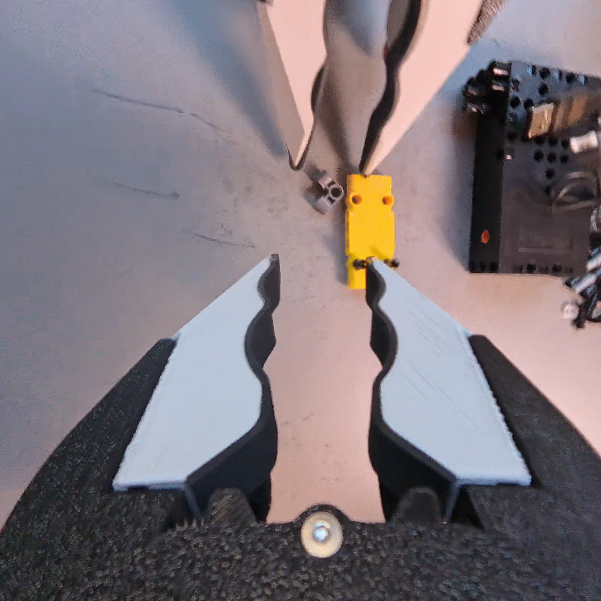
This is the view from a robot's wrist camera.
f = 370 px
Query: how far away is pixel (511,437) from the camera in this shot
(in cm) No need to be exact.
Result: About 7 cm
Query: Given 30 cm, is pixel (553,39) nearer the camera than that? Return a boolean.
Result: True
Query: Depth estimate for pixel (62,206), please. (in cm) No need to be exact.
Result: About 17 cm
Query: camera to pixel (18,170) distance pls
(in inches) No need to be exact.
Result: About 6 in
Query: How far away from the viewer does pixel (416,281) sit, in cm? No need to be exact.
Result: About 20 cm
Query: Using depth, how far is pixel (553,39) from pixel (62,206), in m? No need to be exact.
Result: About 0.27 m
